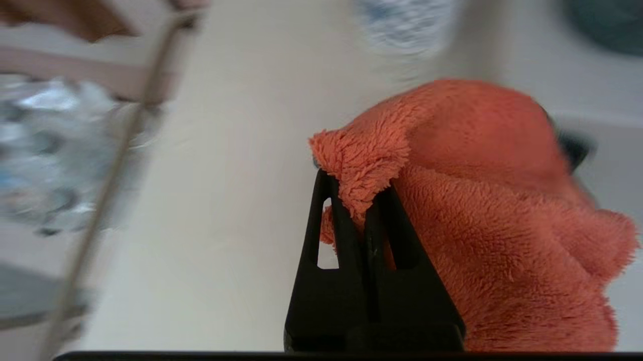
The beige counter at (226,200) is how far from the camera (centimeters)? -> 23.2
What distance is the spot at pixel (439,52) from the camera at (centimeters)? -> 21.2
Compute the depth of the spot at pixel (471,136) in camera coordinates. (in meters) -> 0.134
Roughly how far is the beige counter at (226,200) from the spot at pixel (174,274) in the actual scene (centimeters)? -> 6.1
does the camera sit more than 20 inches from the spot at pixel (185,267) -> No
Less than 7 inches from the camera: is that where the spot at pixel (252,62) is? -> No
